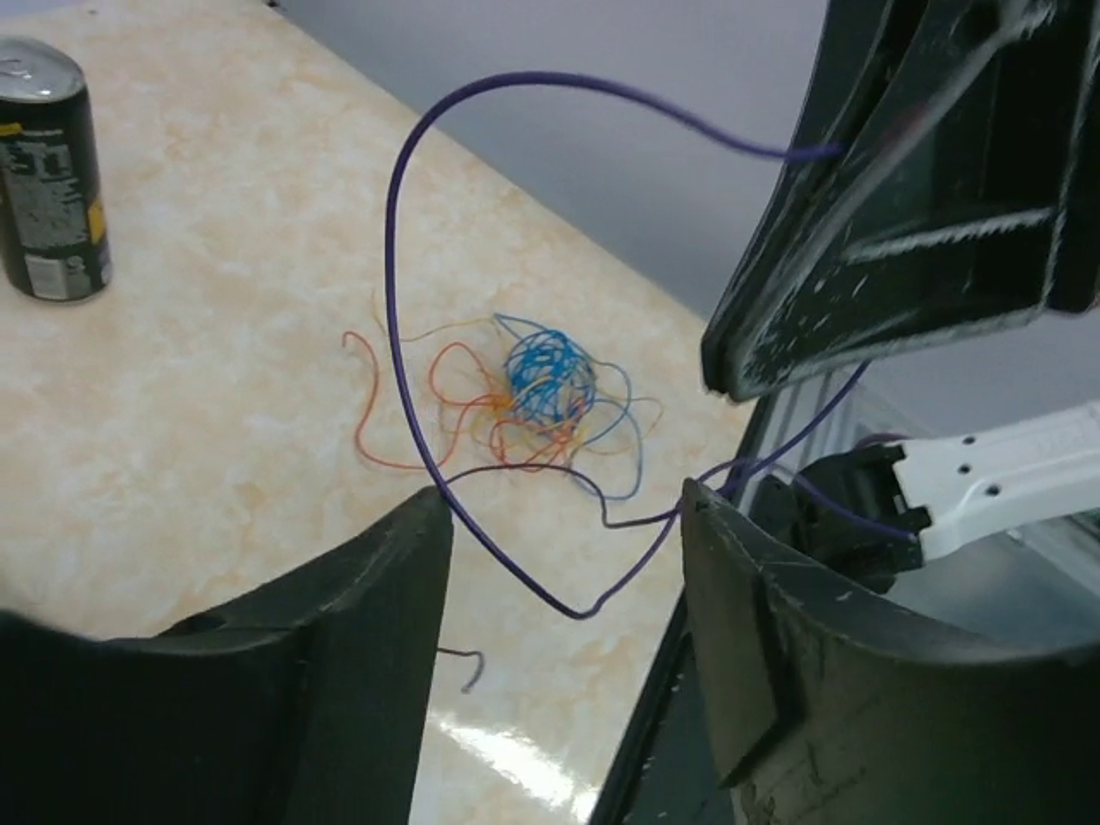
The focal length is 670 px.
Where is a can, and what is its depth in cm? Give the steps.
Location: (55, 250)
Endpoints: (55, 48), (55, 301)
Size in pixels = 301 - 48 = 253 px
True size ≈ 14.7 cm
Depth = focal length * true size / size in pixels = 670 * 14.7 / 253 = 38.9 cm
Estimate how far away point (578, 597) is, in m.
0.464
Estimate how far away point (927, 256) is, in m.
0.149
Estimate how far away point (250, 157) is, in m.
0.563
